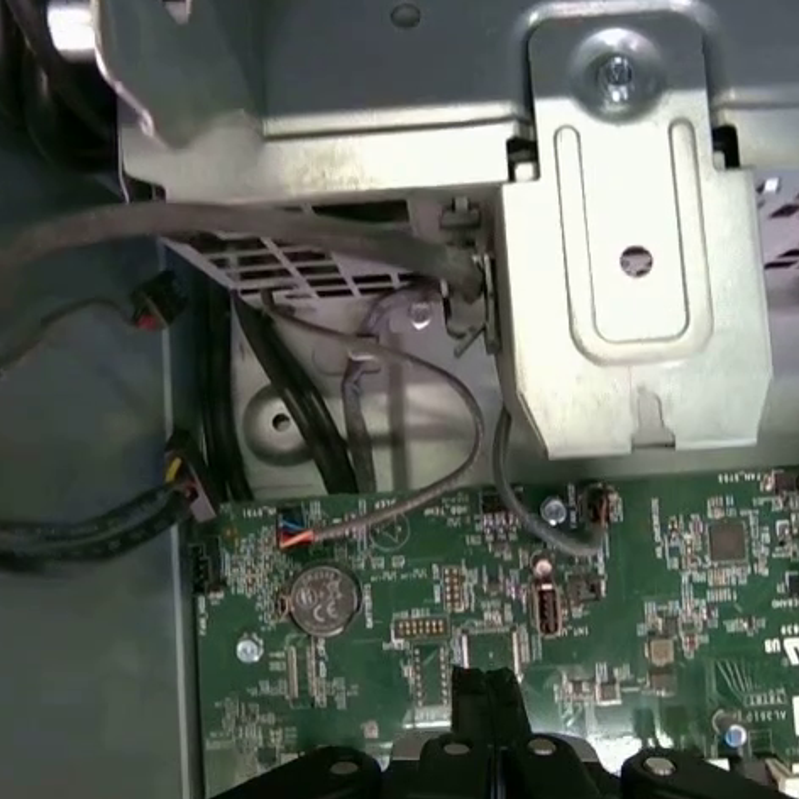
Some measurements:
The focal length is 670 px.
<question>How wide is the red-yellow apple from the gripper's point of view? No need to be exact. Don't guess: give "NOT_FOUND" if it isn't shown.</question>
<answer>NOT_FOUND</answer>
